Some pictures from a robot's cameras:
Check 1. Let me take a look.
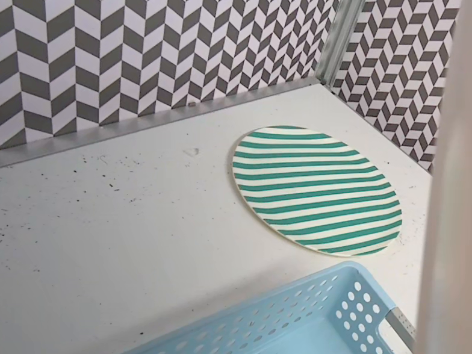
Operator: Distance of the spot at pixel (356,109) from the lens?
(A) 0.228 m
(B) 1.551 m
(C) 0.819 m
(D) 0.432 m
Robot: (C)
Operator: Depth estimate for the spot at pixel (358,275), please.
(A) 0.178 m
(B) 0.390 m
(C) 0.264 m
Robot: (B)
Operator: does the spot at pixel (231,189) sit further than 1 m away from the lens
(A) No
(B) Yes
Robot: (A)
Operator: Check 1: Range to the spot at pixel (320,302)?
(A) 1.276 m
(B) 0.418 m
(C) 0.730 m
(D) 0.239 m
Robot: (B)
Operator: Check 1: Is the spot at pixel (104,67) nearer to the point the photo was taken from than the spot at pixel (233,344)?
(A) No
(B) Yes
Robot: (A)
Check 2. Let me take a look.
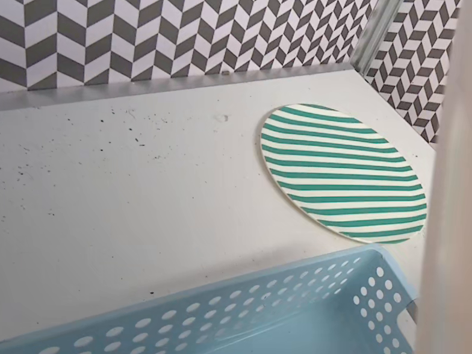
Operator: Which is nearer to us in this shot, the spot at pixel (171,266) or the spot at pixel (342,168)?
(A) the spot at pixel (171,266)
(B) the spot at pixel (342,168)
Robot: (A)
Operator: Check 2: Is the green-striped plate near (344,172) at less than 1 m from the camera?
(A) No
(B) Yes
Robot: (B)
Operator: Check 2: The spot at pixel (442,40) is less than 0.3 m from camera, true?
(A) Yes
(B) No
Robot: (B)
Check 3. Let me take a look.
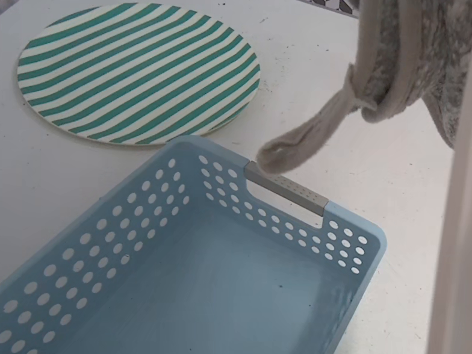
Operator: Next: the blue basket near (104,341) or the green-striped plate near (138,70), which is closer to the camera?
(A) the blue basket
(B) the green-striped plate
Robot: (A)
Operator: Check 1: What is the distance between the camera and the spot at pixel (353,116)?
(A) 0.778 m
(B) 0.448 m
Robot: (A)
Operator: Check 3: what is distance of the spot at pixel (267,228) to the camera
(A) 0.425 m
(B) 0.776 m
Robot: (A)
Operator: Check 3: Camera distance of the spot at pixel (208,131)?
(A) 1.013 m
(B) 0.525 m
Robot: (B)
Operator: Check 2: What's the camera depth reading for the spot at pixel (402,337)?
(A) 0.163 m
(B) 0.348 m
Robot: (B)
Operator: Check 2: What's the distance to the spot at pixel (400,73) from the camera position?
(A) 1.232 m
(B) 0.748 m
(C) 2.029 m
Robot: (B)
